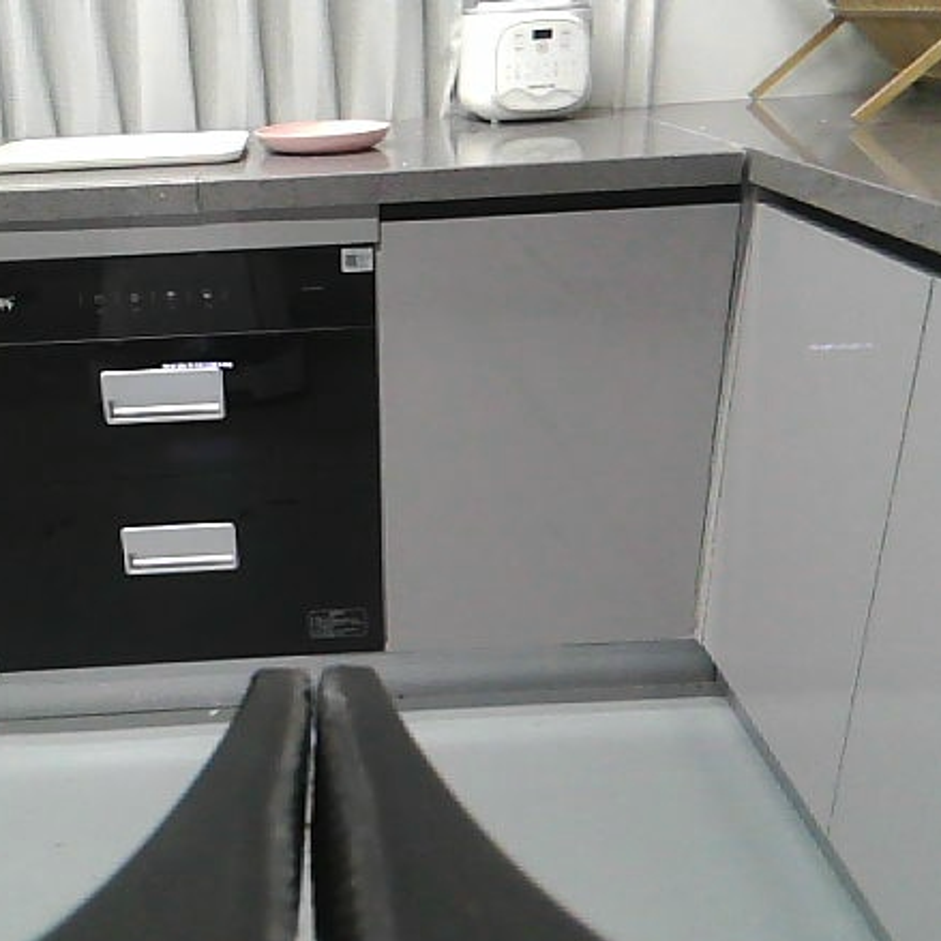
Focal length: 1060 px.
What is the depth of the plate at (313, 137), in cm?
150.5
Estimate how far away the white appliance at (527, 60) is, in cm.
167.6
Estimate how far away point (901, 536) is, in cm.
102.6
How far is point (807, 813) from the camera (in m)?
1.30
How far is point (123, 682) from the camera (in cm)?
166.3
